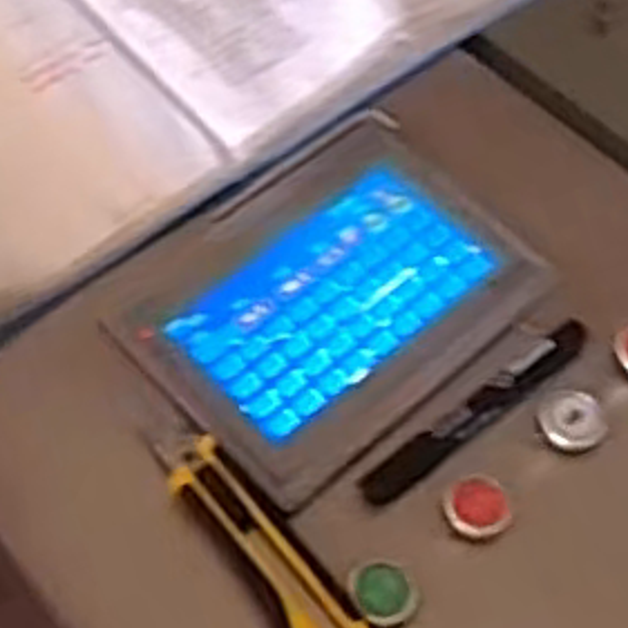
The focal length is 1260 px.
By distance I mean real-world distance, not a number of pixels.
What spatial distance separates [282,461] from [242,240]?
12.7 cm

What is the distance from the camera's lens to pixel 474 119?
0.70 m

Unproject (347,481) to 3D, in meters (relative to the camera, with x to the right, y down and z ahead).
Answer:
(0.015, 0.077, 0.600)

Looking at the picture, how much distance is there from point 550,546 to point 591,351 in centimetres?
9.8

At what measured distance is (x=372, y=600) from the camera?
56.4 cm

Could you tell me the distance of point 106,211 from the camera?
25.68 inches

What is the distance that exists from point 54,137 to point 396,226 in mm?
192

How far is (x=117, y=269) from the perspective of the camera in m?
0.64

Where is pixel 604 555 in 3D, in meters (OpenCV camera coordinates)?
(0.134, 0.111, 0.604)

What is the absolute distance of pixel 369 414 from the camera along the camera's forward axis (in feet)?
2.03

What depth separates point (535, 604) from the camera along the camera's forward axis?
59.5 cm

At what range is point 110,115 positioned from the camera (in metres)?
0.69

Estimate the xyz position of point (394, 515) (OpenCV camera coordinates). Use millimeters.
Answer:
(37, 92, 595)

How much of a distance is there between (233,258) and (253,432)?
0.10 metres

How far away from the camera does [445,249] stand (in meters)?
0.67

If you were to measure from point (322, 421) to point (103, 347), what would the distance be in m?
0.11

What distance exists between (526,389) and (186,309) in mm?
172

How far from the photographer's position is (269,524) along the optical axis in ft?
1.85
